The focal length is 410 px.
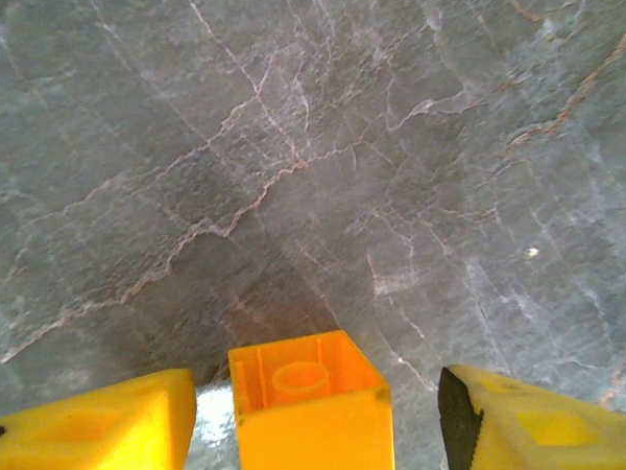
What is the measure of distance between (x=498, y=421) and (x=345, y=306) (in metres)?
0.05

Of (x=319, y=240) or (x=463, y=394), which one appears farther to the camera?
(x=319, y=240)

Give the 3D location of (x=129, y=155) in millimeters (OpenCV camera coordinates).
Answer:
(-42, -18, 93)

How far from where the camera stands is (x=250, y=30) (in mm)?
96

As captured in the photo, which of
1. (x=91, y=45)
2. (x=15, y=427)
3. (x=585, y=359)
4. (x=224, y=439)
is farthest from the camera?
(x=585, y=359)

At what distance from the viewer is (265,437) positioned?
7.9 cm

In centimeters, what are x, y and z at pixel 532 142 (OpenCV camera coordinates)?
(6.3, -2.7, 11.8)

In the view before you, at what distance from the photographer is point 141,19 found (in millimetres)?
90

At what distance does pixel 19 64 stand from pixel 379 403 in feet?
0.34

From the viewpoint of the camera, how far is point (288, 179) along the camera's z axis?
0.10 metres

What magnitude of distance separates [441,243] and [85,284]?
93mm

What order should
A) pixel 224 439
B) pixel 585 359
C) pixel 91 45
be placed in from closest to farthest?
1. pixel 91 45
2. pixel 224 439
3. pixel 585 359

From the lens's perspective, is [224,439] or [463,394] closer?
[463,394]

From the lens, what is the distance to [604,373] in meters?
0.14

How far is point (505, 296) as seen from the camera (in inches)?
4.85

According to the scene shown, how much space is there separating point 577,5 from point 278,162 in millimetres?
96

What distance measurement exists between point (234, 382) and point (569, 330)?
10.8 cm

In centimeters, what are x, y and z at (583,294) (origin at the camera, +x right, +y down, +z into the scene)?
(8.6, 1.9, 13.0)

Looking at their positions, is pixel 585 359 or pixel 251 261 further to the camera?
pixel 585 359

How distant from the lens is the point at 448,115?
0.11m

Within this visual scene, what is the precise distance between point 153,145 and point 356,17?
2.30 inches

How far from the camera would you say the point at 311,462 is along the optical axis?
0.268ft

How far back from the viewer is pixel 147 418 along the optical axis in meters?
0.07
